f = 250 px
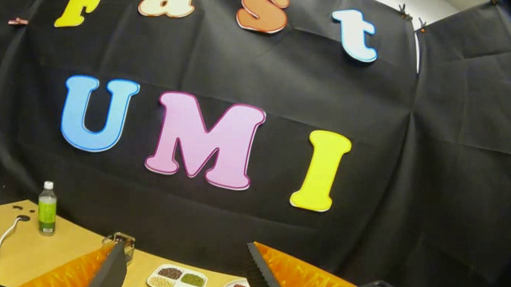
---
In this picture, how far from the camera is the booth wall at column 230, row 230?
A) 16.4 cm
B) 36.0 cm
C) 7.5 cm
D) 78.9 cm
D)
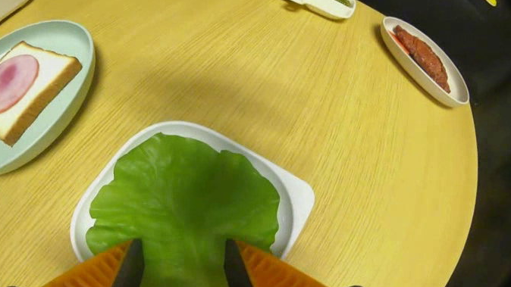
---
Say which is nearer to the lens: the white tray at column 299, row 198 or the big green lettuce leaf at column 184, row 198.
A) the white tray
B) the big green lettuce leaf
B)
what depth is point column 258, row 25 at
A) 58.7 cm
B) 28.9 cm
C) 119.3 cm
B)
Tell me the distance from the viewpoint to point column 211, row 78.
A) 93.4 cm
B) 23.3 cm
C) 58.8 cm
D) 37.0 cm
B)
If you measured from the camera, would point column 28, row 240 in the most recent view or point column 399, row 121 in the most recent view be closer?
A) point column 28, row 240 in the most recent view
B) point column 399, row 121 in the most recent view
A)
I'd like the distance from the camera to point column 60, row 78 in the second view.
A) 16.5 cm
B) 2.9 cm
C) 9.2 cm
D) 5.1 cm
A)
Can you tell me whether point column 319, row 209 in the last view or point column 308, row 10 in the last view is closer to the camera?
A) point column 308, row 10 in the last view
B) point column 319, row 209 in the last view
B)
